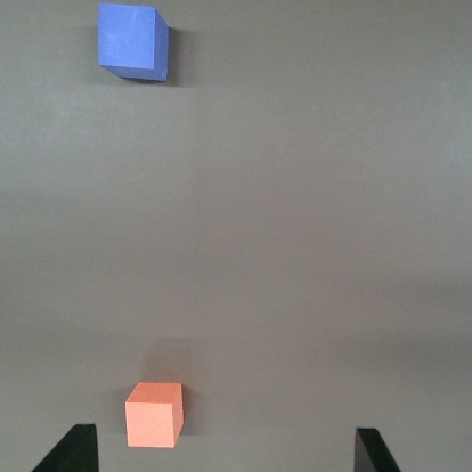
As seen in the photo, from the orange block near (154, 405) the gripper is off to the right.
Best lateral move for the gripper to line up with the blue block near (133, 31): left.
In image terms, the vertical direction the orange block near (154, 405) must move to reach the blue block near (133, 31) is up.
